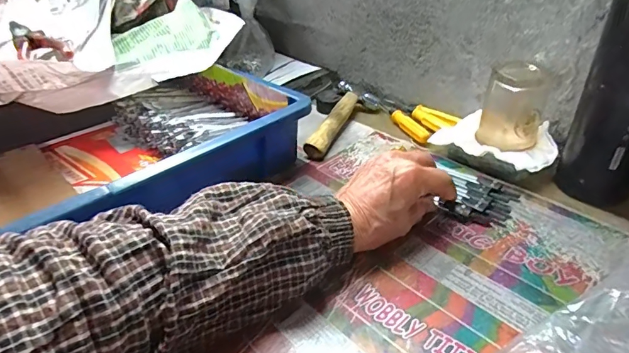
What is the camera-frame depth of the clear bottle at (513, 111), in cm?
43.4
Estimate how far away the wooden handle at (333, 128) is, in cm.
51.9
